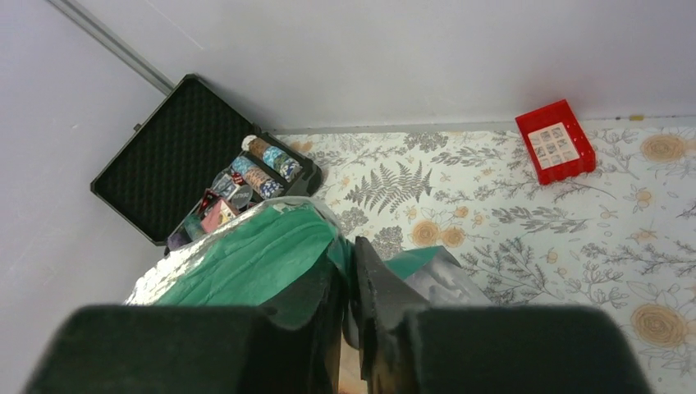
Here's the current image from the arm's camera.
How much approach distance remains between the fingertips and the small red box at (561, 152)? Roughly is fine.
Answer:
Around 25 centimetres forward.
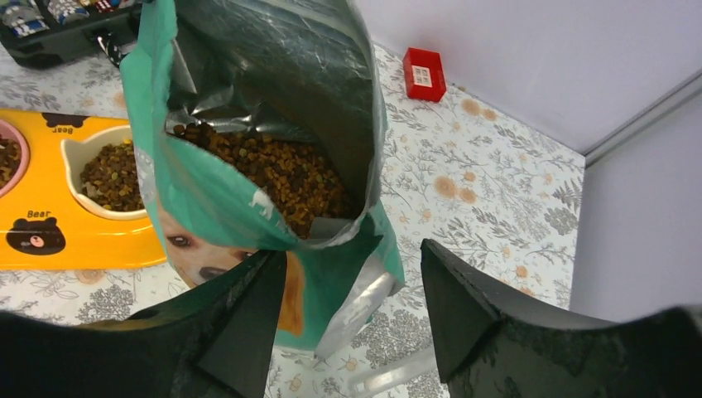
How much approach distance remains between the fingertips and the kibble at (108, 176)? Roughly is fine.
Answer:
Around 21 centimetres forward.
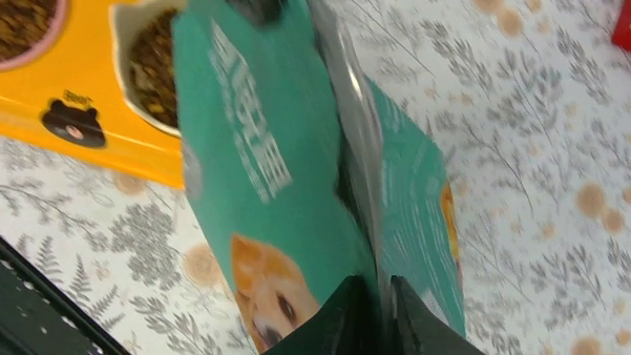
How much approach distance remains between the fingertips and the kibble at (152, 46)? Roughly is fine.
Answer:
Around 28 centimetres forward.
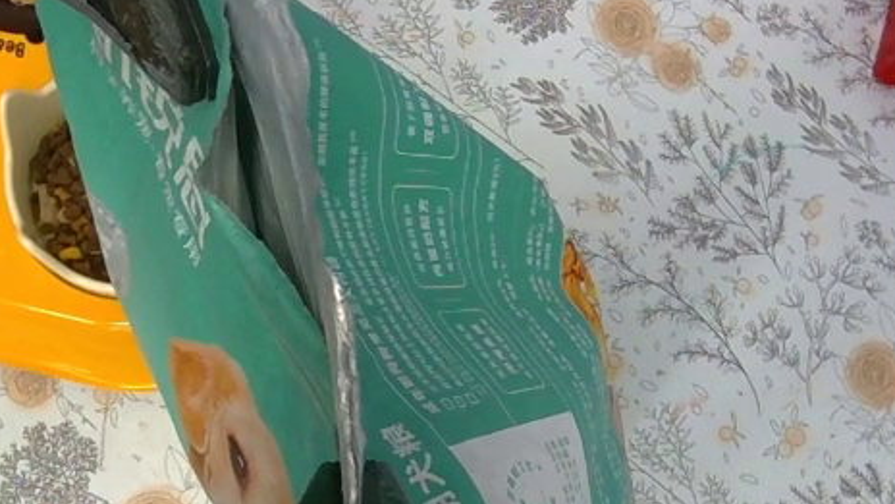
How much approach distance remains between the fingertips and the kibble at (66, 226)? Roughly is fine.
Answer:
Around 26 centimetres forward.
